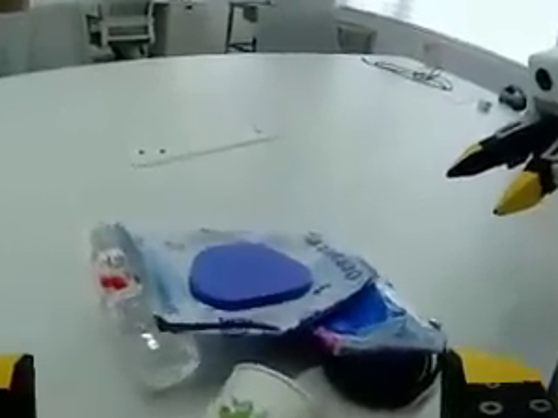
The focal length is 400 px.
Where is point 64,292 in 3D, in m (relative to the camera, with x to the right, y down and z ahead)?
(-0.196, 0.080, 0.319)

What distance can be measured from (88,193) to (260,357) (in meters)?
0.30

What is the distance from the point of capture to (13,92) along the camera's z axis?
712 mm

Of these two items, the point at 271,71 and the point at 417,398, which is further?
the point at 271,71

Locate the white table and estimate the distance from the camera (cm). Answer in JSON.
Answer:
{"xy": [4, 170], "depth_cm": 45.8}

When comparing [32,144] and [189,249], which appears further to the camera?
[32,144]

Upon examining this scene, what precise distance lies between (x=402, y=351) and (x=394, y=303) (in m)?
0.06

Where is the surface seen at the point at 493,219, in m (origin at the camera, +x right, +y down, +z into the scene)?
(0.364, 0.022, 0.595)

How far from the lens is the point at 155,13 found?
309.4cm

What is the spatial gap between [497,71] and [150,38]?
9.064 feet

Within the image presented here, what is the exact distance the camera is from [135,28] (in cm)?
297.2

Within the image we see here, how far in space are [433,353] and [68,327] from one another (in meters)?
0.30

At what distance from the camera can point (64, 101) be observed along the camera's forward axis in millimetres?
698

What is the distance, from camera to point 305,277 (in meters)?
0.34

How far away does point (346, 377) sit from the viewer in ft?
0.98

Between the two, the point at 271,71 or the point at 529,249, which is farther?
the point at 271,71

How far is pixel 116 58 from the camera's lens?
3153 millimetres

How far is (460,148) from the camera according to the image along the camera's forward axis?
86.5 cm
